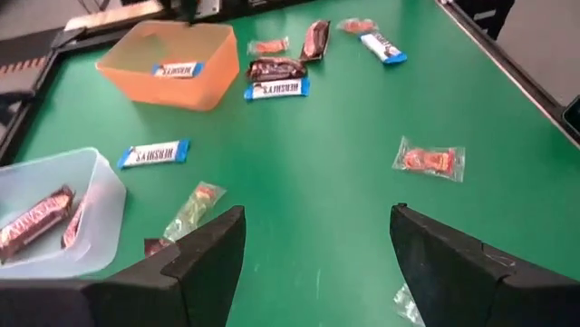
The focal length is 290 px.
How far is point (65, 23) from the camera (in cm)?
259.6
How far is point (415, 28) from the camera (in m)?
0.474
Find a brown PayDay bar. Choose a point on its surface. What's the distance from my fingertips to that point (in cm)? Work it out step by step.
Where the fingertips would meet: pixel (319, 217), depth ≈ 11.0 cm
Brown PayDay bar: pixel (21, 232), depth ≈ 32.6 cm
Ahead = object depth - fingertip depth = 32.6 - 11.0 = 21.6 cm
Right of the fingertips ≈ -31.5 cm
Down from the fingertips ≈ 5.4 cm
Straight-line distance = √(ahead² + right² + down²) = √(21.6² + (-31.5)² + 5.4²) = 38.6 cm
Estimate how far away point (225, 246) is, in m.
0.082
